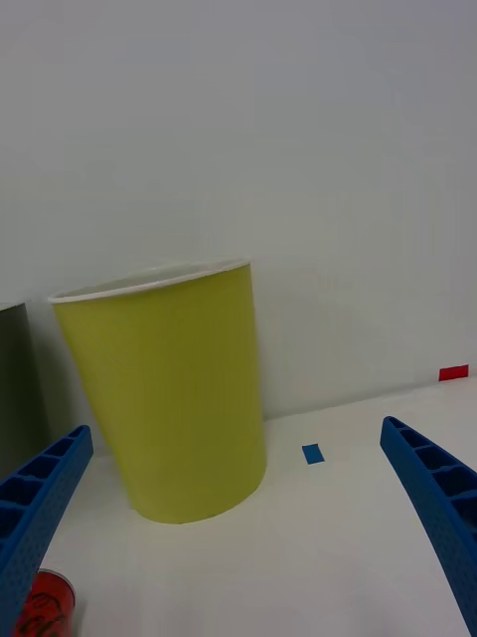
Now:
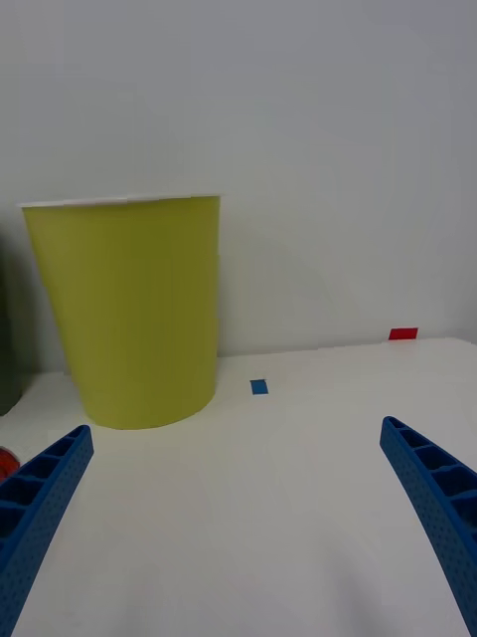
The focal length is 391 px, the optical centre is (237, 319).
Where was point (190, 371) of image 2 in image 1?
[239, 450]
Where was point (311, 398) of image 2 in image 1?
[372, 463]
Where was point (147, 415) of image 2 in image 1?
[199, 505]
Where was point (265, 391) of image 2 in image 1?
[320, 459]
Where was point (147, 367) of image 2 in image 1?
[194, 453]
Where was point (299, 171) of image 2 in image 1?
[322, 223]
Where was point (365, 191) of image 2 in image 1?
[392, 233]
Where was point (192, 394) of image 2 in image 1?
[243, 474]
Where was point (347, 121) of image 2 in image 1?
[364, 168]
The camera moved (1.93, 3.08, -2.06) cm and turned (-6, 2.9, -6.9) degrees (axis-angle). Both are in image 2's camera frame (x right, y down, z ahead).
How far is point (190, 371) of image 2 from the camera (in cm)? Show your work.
Match in image 1: (239, 450)
Lens distortion: small
With the camera's turn undone = (239, 450) rotated by (6, -2.9, 6.9) degrees = (207, 404)
Shift in y = 404 - 371 = 33 px
Pixels from centre = 404 - 319 = 85 px
Depth = (focal length * move down - pixels from centre * move ahead) / shift = (391 * 3.08 - 85 * (-2.06)) / 33 = (1204.28 - (-175.1)) / 33 = 1379.38 / 33 = 41.8 cm
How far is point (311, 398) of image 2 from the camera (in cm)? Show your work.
Match in image 1: (372, 463)
Lens distortion: small
With the camera's turn undone = (372, 463) rotated by (6, -2.9, 6.9) degrees = (331, 430)
Shift in y = 430 - 398 = 32 px
Pixels from centre = 430 - 319 = 111 px
Depth = (focal length * move down - pixels from centre * move ahead) / shift = (391 * 3.08 - 111 * (-2.06)) / 32 = (1204.28 - (-228.66)) / 32 = 1432.94 / 32 = 44.8 cm
